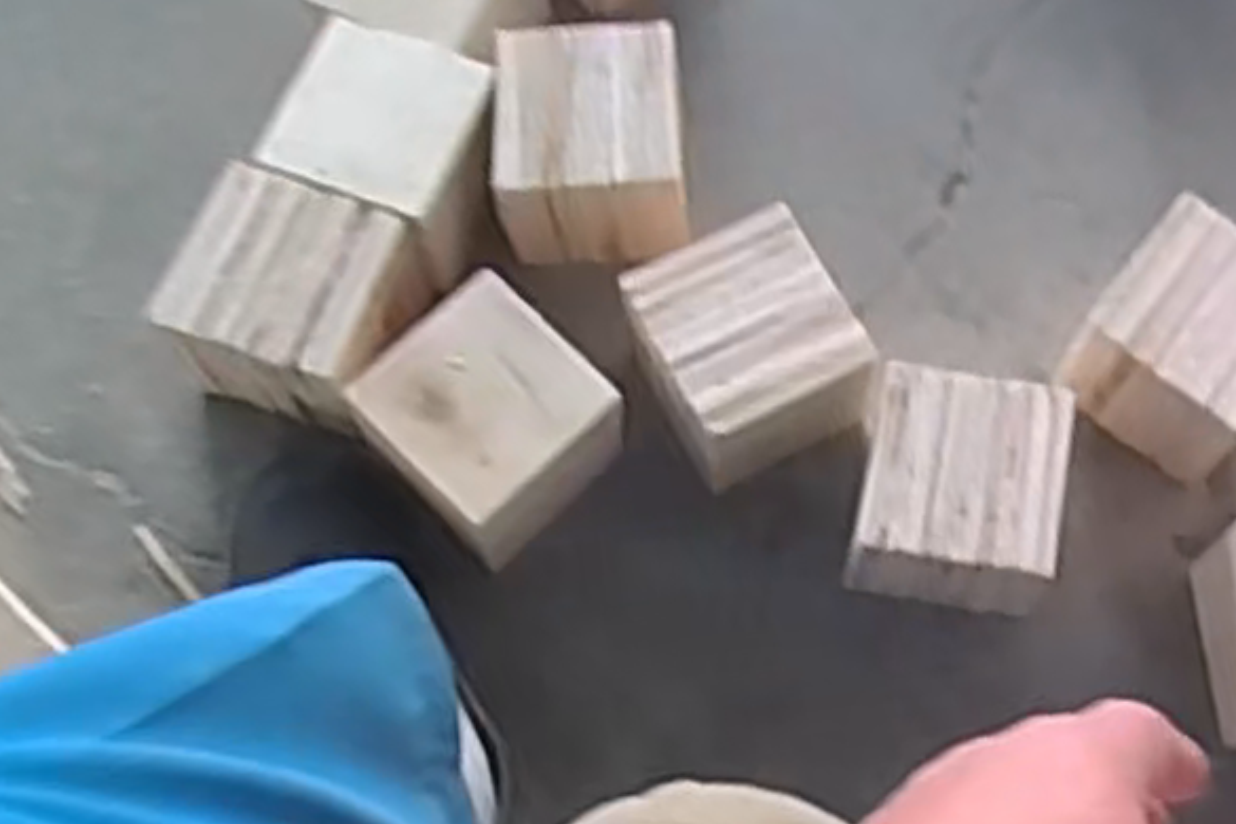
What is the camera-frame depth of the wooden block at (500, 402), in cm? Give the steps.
Edges: (407, 330), (572, 502)
Physical size across the view ≈ 11.7 cm
Apparent size = sqrt((572 - 407)^2 + (502 - 330)^2) = 238 px
Focal length ≈ 1620 px
Depth = focal length * physical size / apparent size = 1620 * 11.7 / 238 = 79.6 cm
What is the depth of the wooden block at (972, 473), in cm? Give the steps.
Edges: (976, 373), (941, 605)
Physical size across the view ≈ 11.5 cm
Apparent size = sqrt((976 - 941)^2 + (605 - 373)^2) = 235 px
Depth = focal length * physical size / apparent size = 1620 * 11.5 / 235 = 79.3 cm
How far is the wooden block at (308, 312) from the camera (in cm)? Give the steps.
Edges: (212, 188), (427, 310)
Physical size across the view ≈ 12.6 cm
Apparent size = sqrt((427 - 212)^2 + (310 - 188)^2) = 247 px
Depth = focal length * physical size / apparent size = 1620 * 12.6 / 247 = 82.6 cm
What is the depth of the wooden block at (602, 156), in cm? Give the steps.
Edges: (594, 23), (594, 264)
Physical size across the view ≈ 12.8 cm
Apparent size = 264 - 23 = 241 px
Depth = focal length * physical size / apparent size = 1620 * 12.8 / 241 = 86.0 cm
